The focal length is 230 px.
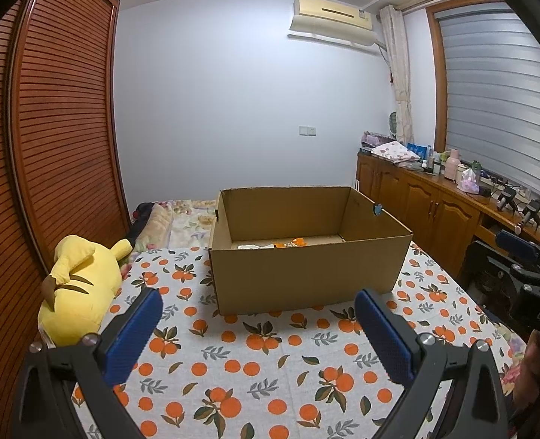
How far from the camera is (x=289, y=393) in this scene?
0.212 m

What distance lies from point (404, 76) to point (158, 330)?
8.260 ft

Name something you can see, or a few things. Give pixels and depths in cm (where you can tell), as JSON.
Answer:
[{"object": "open cardboard box", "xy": [310, 274], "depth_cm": 30.9}, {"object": "slatted wooden wardrobe", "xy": [37, 162]}, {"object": "wooden cabinet", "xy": [430, 211], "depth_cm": 136.4}, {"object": "yellow plush toy", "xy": [78, 286], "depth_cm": 40.4}, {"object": "orange-print cloth", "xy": [261, 368], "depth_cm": 24.5}]

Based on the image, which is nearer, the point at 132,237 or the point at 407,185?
the point at 132,237

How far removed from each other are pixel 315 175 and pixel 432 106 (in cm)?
142.8

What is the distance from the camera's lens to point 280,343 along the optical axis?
0.283 metres

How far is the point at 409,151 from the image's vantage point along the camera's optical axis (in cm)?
175.4

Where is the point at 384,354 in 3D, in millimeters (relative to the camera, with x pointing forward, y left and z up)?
(75, -48, -55)

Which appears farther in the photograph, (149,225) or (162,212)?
(162,212)

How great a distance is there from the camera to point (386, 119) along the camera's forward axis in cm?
218.5

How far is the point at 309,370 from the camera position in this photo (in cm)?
24.2

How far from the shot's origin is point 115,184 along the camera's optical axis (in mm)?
1056

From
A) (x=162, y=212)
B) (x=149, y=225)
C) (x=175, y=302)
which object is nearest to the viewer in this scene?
(x=175, y=302)

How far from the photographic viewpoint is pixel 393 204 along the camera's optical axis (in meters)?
1.809

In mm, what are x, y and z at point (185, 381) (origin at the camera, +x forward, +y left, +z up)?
(217, 102, -198)

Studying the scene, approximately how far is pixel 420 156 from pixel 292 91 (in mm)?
1325

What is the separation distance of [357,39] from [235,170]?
1.891 meters

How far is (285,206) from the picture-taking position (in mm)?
514
